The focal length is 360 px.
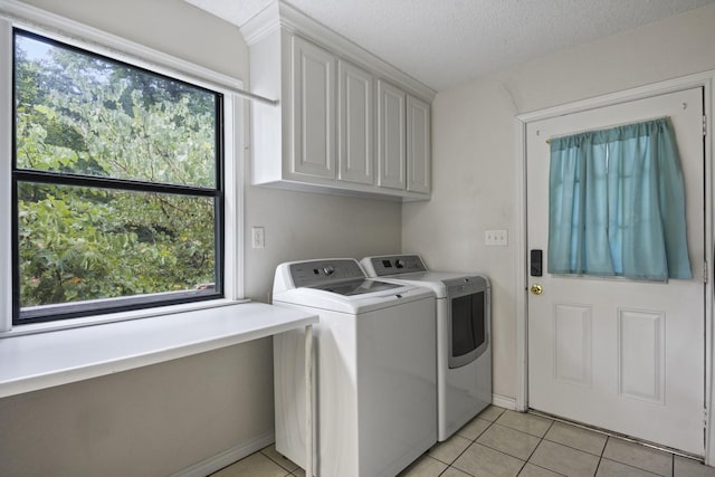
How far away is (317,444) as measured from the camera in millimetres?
1832

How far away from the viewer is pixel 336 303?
1.71 metres

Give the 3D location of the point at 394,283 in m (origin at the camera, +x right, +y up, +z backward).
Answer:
(0.23, -0.28, -2.26)

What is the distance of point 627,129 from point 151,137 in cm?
268

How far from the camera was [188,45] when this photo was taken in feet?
6.22

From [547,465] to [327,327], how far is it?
55.6 inches

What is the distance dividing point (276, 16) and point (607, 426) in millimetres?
3067

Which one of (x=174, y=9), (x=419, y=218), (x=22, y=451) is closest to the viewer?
(x=22, y=451)

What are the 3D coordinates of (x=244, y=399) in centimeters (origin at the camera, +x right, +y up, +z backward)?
(-65, -92, -207)

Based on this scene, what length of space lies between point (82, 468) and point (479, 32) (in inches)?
116

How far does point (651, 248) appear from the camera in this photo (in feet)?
6.61

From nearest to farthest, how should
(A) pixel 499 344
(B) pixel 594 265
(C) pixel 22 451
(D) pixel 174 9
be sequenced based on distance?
(C) pixel 22 451
(D) pixel 174 9
(B) pixel 594 265
(A) pixel 499 344

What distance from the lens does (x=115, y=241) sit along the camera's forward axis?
1.72 m

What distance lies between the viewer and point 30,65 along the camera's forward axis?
1.50 meters

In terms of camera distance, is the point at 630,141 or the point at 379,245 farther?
the point at 379,245

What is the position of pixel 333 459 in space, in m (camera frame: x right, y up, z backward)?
(-0.12, -1.08, -1.76)

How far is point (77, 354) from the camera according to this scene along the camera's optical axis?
1159mm

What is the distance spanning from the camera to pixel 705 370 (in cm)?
194

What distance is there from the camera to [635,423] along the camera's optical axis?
2143 mm

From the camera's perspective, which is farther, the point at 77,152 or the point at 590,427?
the point at 590,427

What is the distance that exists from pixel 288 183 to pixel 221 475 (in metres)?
1.60

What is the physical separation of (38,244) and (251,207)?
977 mm

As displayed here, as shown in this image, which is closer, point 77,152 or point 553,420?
point 77,152
